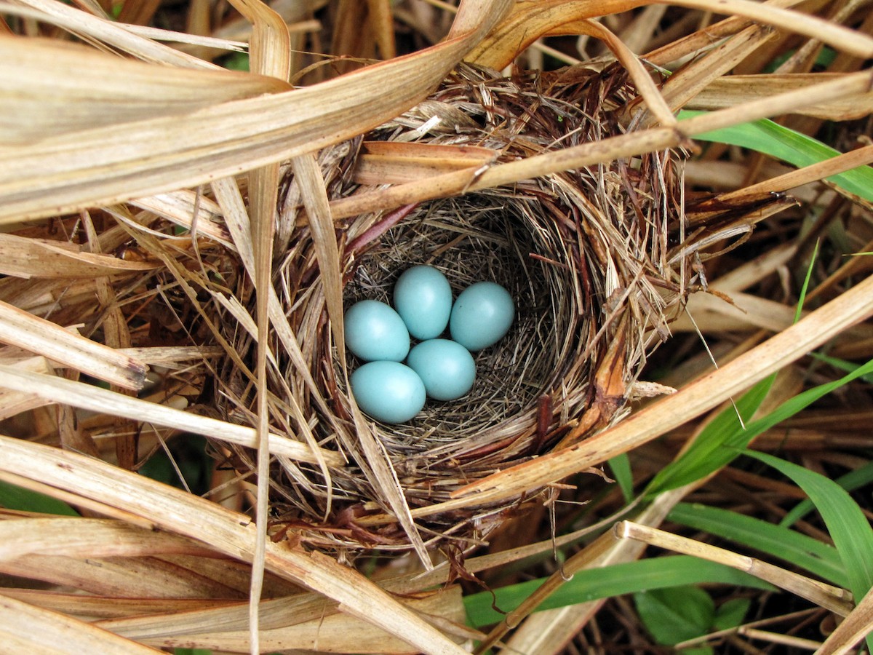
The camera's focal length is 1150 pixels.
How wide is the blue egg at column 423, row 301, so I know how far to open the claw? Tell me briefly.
Approximately 1.9 centimeters.
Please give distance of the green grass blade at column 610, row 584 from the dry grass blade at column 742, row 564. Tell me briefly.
My estimate is 5.0 centimeters.
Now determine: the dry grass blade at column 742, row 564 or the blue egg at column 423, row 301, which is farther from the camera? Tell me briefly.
The blue egg is further away.
